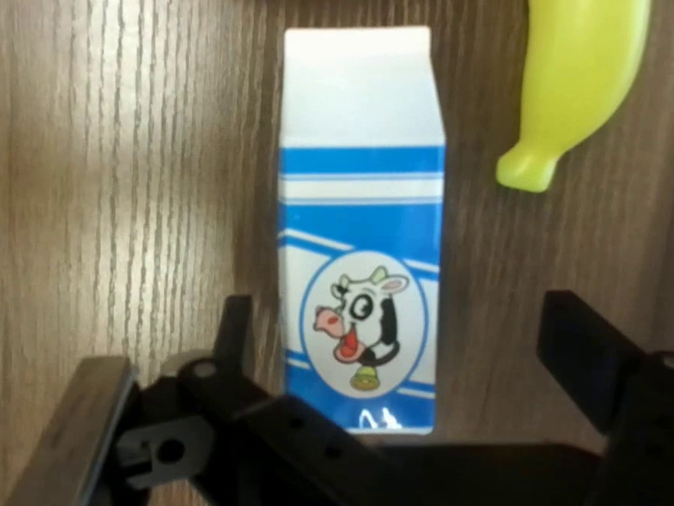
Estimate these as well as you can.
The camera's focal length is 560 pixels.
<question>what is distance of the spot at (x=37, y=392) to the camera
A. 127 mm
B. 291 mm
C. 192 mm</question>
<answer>C.</answer>
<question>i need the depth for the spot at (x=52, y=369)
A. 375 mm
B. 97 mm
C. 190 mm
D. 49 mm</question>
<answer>C.</answer>
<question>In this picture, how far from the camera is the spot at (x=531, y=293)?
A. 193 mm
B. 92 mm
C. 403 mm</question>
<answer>A.</answer>
